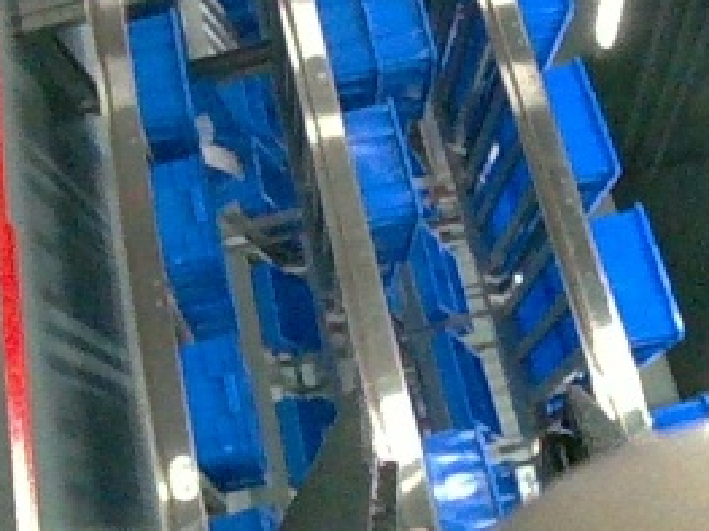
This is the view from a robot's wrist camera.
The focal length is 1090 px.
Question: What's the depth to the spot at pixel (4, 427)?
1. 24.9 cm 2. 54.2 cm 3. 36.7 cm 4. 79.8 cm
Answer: 2

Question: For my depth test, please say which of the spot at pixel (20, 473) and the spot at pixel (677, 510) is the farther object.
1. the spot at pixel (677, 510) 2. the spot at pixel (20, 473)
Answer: 2

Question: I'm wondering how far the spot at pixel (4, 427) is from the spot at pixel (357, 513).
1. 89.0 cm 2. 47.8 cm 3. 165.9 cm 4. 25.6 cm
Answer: 2

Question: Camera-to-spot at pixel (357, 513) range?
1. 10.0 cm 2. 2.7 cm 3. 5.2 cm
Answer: 1

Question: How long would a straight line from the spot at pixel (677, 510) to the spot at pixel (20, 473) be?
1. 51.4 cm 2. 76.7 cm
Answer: 1

